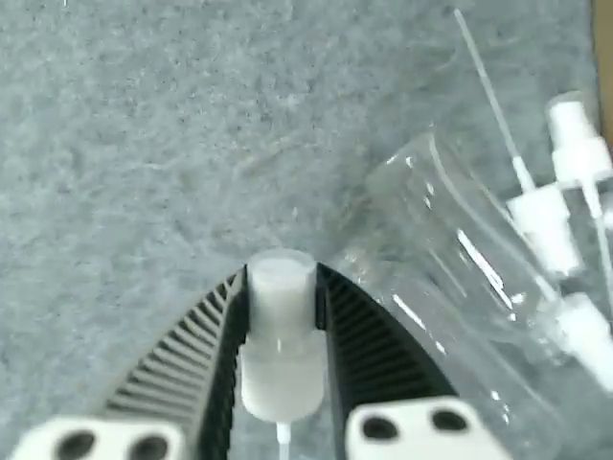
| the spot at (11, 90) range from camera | 24.0 centimetres |
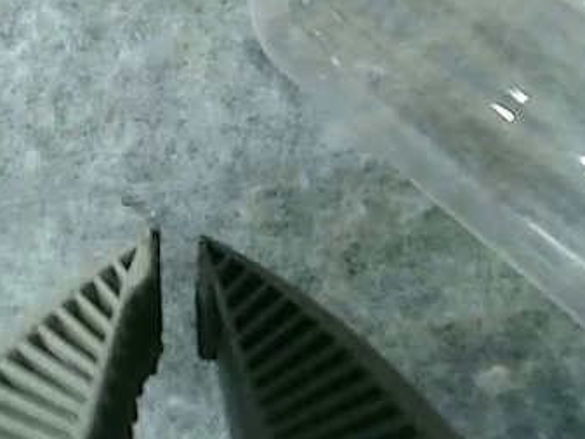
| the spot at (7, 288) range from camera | 14.8 centimetres |
